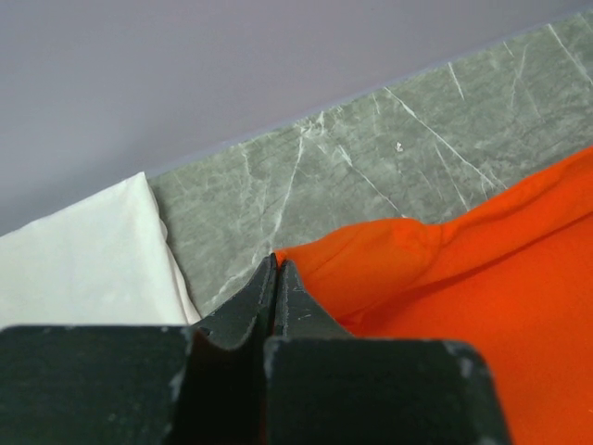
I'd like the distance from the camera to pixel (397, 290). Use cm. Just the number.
28.0
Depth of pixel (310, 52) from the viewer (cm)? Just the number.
37.1
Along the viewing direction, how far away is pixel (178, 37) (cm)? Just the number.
30.5
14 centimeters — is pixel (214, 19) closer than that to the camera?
no
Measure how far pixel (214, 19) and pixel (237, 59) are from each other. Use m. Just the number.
0.046
